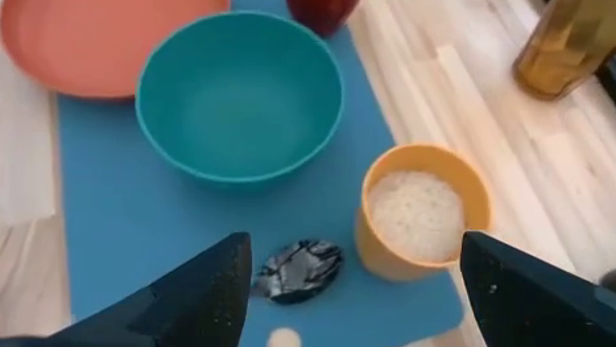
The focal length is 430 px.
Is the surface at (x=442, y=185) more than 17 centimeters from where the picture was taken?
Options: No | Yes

Yes

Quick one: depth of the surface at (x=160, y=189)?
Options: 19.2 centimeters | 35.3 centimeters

35.3 centimeters

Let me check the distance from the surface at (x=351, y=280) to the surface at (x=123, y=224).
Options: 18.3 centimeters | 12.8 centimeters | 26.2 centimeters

18.3 centimeters

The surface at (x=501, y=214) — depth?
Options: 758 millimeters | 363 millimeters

363 millimeters

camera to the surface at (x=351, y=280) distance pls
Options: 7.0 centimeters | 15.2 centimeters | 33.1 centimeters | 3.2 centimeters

33.1 centimeters

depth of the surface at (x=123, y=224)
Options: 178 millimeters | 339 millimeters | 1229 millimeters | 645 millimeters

339 millimeters

